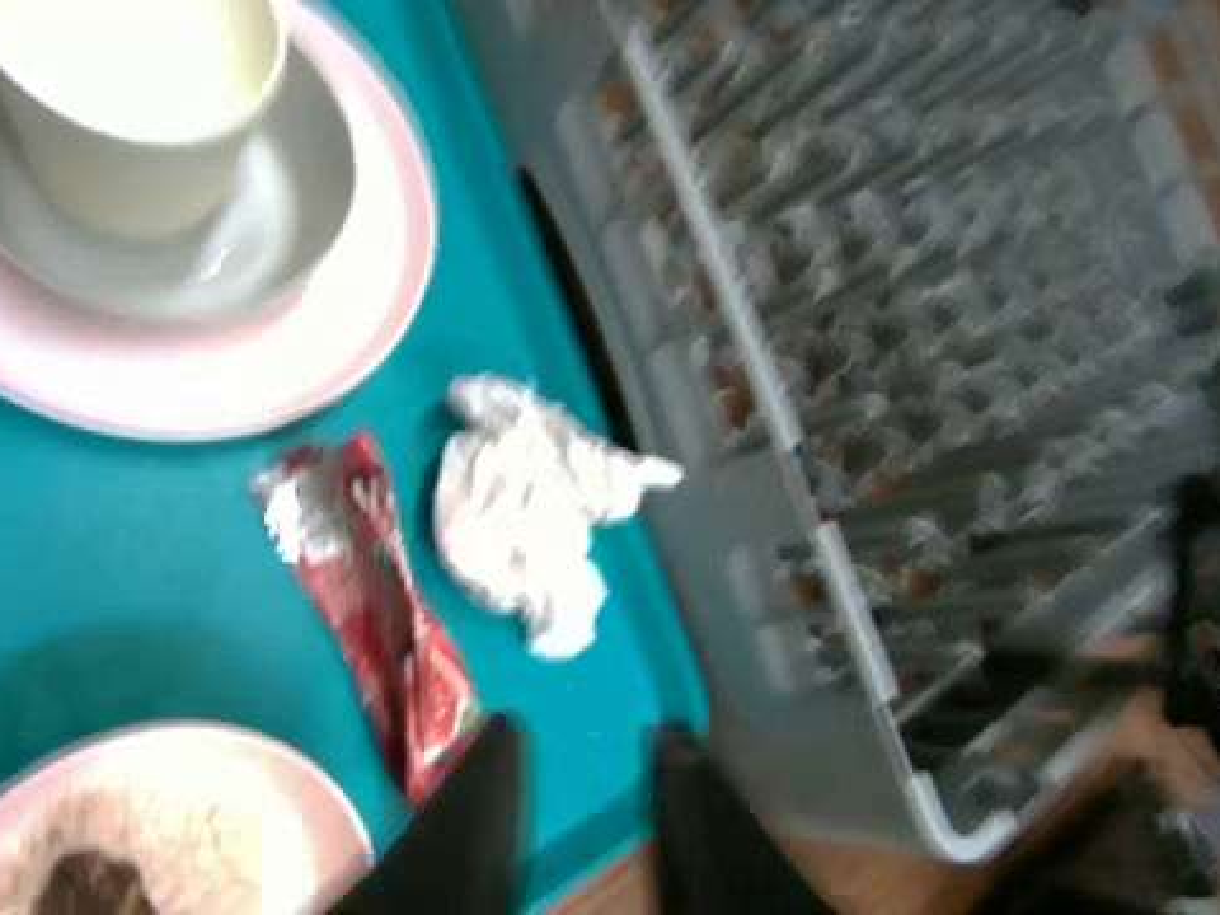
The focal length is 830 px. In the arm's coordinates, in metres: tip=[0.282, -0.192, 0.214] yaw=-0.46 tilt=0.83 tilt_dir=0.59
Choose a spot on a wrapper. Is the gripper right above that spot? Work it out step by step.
Wrapper: pixel (324, 491)
Spot straight below the gripper: (277, 689)
Gap right in the picture ≈ 0.007 m
Gap up in the picture ≈ 0.067 m
Picture right, in the arm's axes = (cos(yaw), sin(yaw)) = (cos(-0.46), sin(-0.46)) = (0.896, -0.444)
Picture up, in the arm's axes = (-sin(yaw), cos(yaw)) = (0.444, 0.896)
Move = gap right × picture right + gap up × picture up = 0.007 × (0.896, -0.444) + 0.067 × (0.444, 0.896) = (0.036, 0.057) m
New position = tip + move = (0.282, -0.192) + (0.036, 0.057) = (0.318, -0.135) m
Length of the move = √(0.036² + 0.057²) = 0.067 m
Lined up (within 0.02 m)? 0.067 ≥ 0.02, so no
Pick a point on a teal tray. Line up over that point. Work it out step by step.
Teal tray: pixel (36, 593)
Spot straight below the gripper: (277, 689)
Gap right in the picture ≈ -0.075 m
Gap up in the picture ≈ 0.029 m
Picture right, in the arm's axes = (cos(yaw), sin(yaw)) = (cos(-0.46), sin(-0.46)) = (0.896, -0.444)
Picture up, in the arm's axes = (-sin(yaw), cos(yaw)) = (0.444, 0.896)
Move = gap right × picture right + gap up × picture up = -0.075 × (0.896, -0.444) + 0.029 × (0.444, 0.896) = (-0.054, 0.059) m
New position = tip + move = (0.282, -0.192) + (-0.054, 0.059) = (0.228, -0.133) m
Length of the move = √((-0.054)² + 0.059²) = 0.080 m
Lined up already (within 0.02 m)? 0.080 ≥ 0.02, so no
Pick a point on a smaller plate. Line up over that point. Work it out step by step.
Smaller plate: pixel (212, 275)
Spot straight below the gripper: (277, 689)
Gap right in the picture ≈ -0.037 m
Gap up in the picture ≈ 0.144 m
Picture right, in the arm's axes = (cos(yaw), sin(yaw)) = (cos(-0.46), sin(-0.46)) = (0.896, -0.444)
Picture up, in the arm's axes = (-sin(yaw), cos(yaw)) = (0.444, 0.896)
Move = gap right × picture right + gap up × picture up = -0.037 × (0.896, -0.444) + 0.144 × (0.444, 0.896) = (0.031, 0.145) m
New position = tip + move = (0.282, -0.192) + (0.031, 0.145) = (0.313, -0.047) m
Length of the move = √(0.031² + 0.145²) = 0.148 m
Lined up already (within 0.02 m)? 0.148 ≥ 0.02, so no
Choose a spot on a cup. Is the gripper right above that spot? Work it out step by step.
Cup: pixel (138, 80)
Spot straight below the gripper: (277, 689)
Gap right in the picture ≈ -0.063 m
Gap up in the picture ≈ 0.155 m
Picture right, in the arm's axes = (cos(yaw), sin(yaw)) = (cos(-0.46), sin(-0.46)) = (0.896, -0.444)
Picture up, in the arm's axes = (-sin(yaw), cos(yaw)) = (0.444, 0.896)
Move = gap right × picture right + gap up × picture up = -0.063 × (0.896, -0.444) + 0.155 × (0.444, 0.896) = (0.012, 0.167) m
New position = tip + move = (0.282, -0.192) + (0.012, 0.167) = (0.294, -0.025) m
Length of the move = √(0.012² + 0.167²) = 0.167 m
Lined up (within 0.02 m)? 0.167 ≥ 0.02, so no
